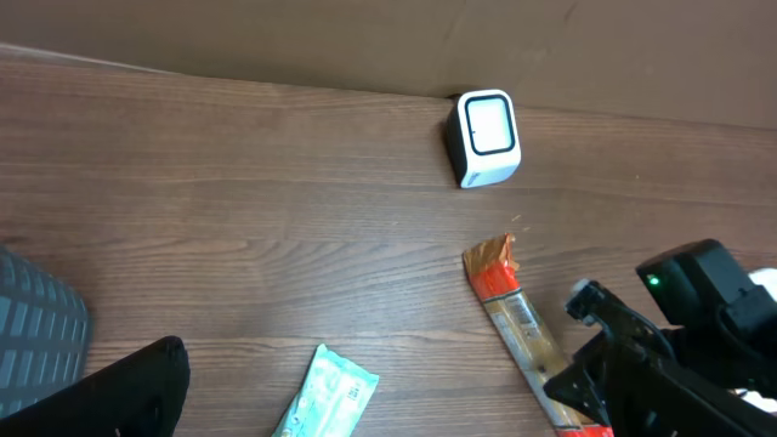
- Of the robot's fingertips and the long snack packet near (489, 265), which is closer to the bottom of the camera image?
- The robot's fingertips are closer to the bottom edge than the long snack packet near (489, 265).
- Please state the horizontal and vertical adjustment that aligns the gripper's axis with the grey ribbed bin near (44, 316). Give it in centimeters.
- Shift 30 cm left and 15 cm down.
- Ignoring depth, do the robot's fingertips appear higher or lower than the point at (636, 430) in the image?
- The robot's fingertips are higher in the image.
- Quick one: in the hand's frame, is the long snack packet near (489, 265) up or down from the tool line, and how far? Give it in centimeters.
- Shift 21 cm down.
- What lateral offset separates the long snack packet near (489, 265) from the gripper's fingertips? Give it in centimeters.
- My estimate is 13 cm right.
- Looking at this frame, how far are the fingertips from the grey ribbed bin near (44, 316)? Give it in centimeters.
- 39 cm in a straight line.
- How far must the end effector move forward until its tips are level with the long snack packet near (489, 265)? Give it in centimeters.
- Close to 37 cm.
